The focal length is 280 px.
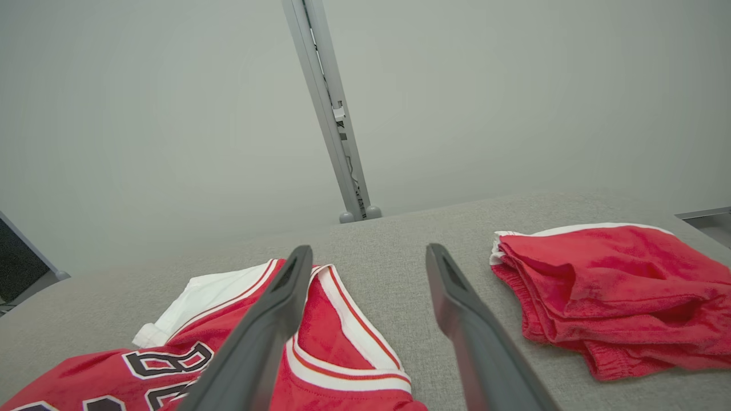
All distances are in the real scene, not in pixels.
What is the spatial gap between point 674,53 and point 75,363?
956 millimetres

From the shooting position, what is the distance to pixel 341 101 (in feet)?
1.964

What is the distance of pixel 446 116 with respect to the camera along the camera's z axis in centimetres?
59.9

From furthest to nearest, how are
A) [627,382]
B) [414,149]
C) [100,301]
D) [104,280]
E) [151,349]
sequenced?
[414,149]
[104,280]
[100,301]
[151,349]
[627,382]

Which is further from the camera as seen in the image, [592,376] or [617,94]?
[617,94]

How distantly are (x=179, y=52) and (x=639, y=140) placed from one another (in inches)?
38.54

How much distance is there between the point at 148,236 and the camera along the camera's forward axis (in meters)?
0.767

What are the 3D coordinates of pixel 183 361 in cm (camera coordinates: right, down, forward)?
(-14.7, 12.7, 22.6)

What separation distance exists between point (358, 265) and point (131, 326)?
10.67 inches

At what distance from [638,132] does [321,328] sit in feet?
2.474

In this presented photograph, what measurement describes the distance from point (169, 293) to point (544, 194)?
1.697 ft

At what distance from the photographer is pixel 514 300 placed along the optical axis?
233 millimetres

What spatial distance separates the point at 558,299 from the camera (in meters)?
0.180

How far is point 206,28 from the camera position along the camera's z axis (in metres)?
0.533

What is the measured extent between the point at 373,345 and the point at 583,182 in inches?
26.78

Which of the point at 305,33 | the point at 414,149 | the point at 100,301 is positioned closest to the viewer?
the point at 100,301

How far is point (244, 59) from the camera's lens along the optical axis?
0.558 meters

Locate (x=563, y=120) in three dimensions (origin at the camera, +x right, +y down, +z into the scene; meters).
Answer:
(0.417, -0.180, 0.583)

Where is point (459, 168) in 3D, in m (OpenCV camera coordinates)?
(0.219, -0.086, 0.653)

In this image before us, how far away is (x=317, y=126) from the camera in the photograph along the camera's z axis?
618mm

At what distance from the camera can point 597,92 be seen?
0.551 metres

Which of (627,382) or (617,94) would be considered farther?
(617,94)

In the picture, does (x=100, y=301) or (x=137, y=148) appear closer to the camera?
(x=100, y=301)
